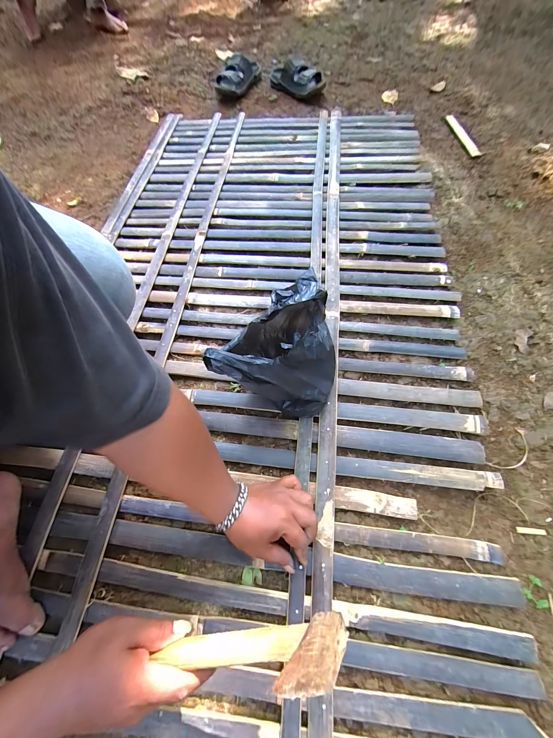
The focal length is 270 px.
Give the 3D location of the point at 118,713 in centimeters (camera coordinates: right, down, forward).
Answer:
(-13.7, 29.8, 23.0)

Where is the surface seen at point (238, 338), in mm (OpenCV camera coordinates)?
(-62, -50, 433)

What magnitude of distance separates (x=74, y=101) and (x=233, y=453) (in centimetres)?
164.4

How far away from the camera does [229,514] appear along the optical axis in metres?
0.35

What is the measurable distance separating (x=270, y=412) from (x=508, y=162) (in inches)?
41.92

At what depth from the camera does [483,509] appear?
1.374 ft

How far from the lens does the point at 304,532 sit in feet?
1.20

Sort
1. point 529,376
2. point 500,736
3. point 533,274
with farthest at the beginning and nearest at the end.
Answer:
1. point 533,274
2. point 529,376
3. point 500,736

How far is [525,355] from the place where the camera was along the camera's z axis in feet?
1.70

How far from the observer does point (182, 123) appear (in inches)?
39.84

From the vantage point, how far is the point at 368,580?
0.37 meters

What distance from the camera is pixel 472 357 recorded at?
0.52 metres

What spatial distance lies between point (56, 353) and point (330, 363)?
0.37 m

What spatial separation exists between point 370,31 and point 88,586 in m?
2.11

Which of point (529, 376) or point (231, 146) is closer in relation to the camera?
point (529, 376)

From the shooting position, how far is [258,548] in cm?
34.9

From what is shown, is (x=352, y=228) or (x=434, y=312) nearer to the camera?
(x=434, y=312)

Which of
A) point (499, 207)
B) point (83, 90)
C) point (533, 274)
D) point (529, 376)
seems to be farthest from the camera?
point (83, 90)

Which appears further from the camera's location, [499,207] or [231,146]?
[231,146]

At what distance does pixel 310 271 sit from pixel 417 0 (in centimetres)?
199.3

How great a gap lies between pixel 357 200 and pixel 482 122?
0.64m

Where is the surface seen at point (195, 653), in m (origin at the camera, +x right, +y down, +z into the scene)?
(-0.078, 0.272, 0.255)

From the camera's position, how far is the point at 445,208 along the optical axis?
725 mm
